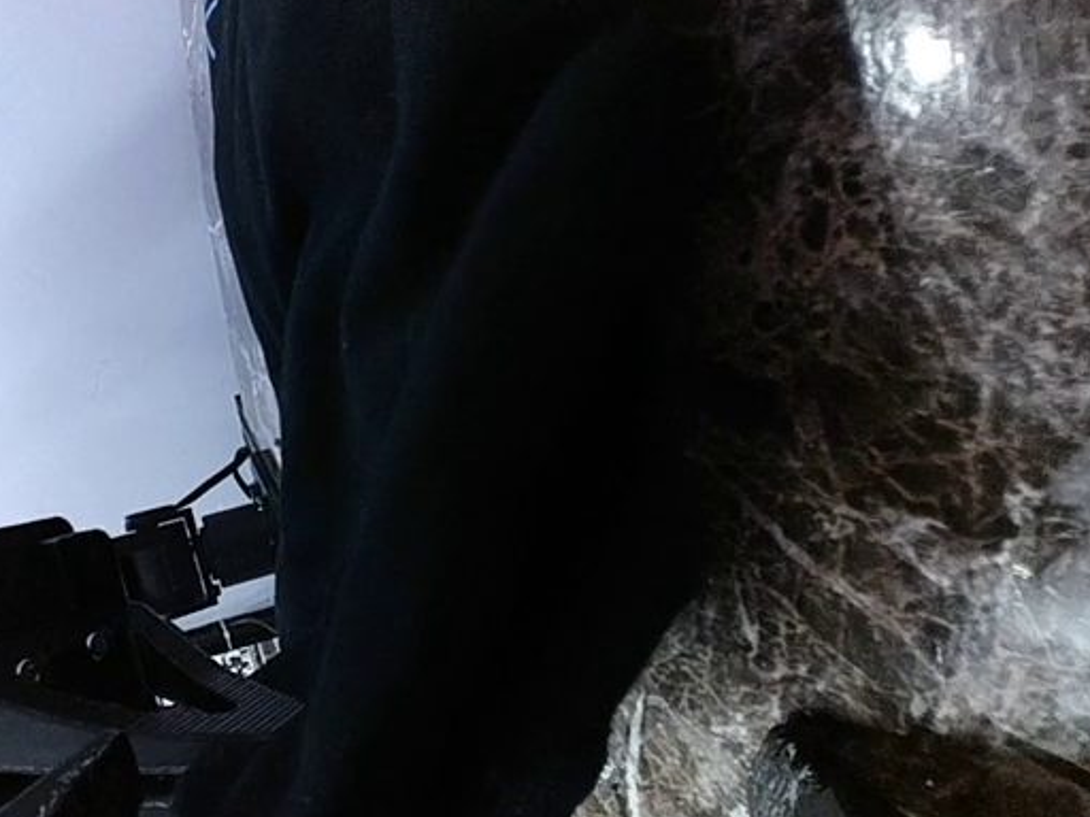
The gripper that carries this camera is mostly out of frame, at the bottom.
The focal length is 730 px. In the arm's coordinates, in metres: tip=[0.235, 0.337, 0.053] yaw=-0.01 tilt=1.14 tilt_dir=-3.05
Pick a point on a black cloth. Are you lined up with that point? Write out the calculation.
Black cloth: at (465, 94)
Spot straight below the gripper: (445, 779)
Gap right in the image: about -0.038 m (as if seen from straight overhead; perspective puts the point's pixel right of the landing spot)
Gap up in the image: about 0.083 m
Image right, in the arm's axes = (cos(yaw), sin(yaw)) = (cos(-0.01), sin(-0.01)) = (1.000, -0.010)
Image up, in the arm's axes = (-sin(yaw), cos(yaw)) = (0.010, 1.000)
Move = gap right * image right + gap up * image up = -0.038 * (1.000, -0.010) + 0.083 * (0.010, 1.000) = (-0.037, 0.083) m
New position = tip + move = (0.235, 0.337) + (-0.037, 0.083) = (0.198, 0.420) m
Distance to move = sqrt((-0.037)^2 + 0.083^2) = 0.091 m
Lined up (within 0.02 m)? 0.091 >= 0.02, so no
